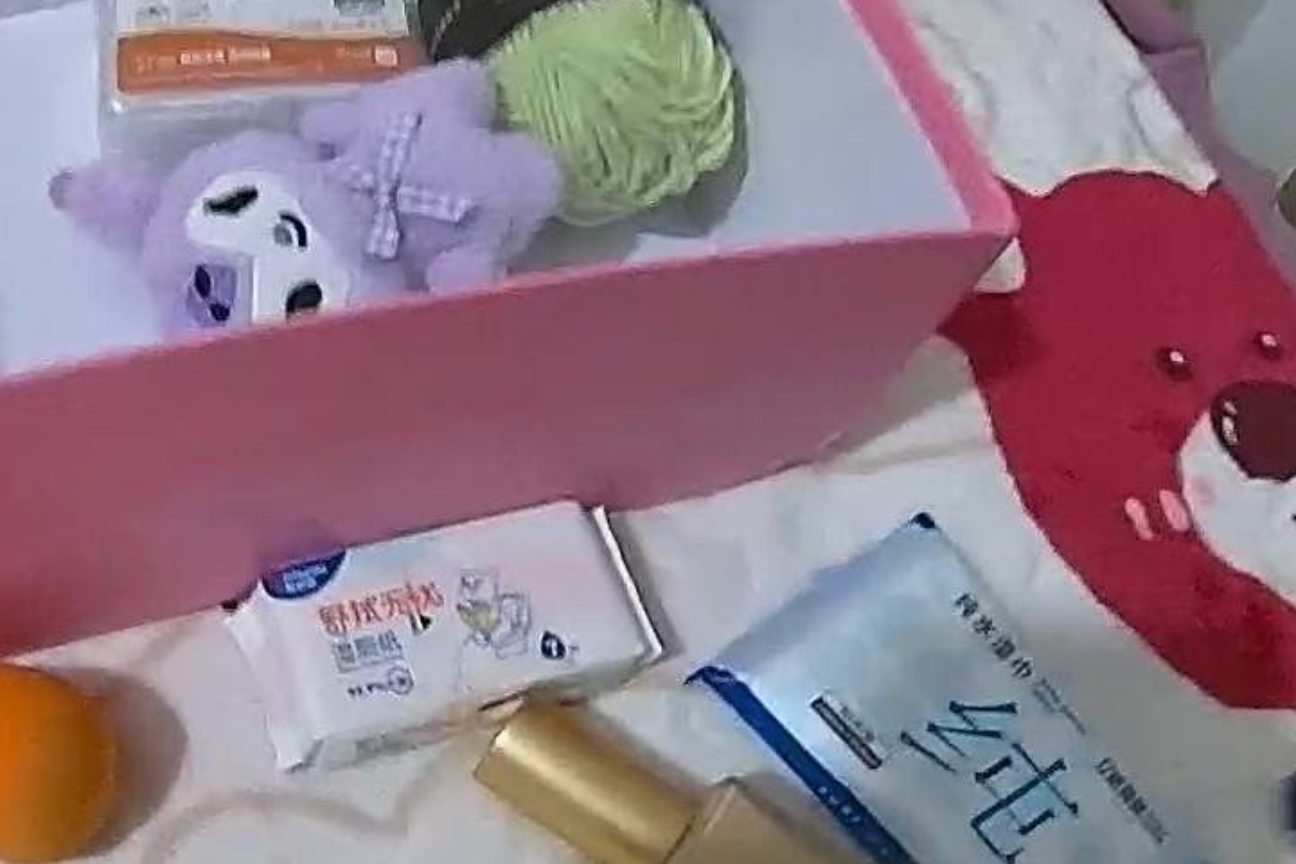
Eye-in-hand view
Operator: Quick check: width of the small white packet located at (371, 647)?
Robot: 1.7 inches
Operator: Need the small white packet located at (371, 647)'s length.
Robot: 3.5 inches
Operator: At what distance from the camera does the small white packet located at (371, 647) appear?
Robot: 11.1 inches
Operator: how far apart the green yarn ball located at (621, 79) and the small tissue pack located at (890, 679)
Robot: 6.3 inches
